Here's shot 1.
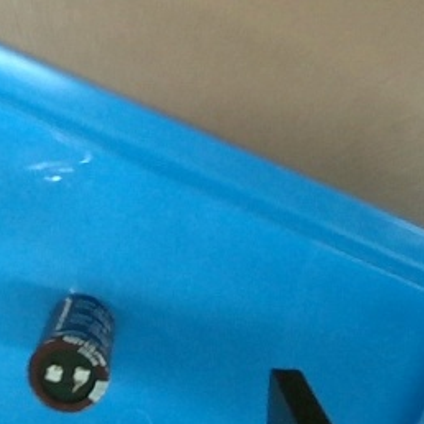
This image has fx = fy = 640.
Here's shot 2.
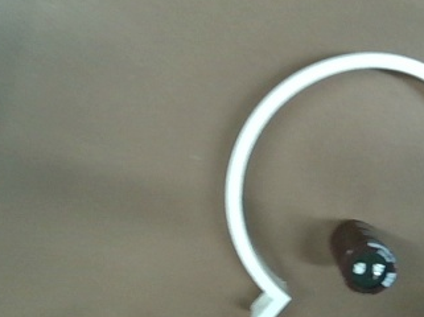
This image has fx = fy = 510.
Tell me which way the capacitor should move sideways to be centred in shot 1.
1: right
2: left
1: right
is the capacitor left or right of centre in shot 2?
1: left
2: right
2: right
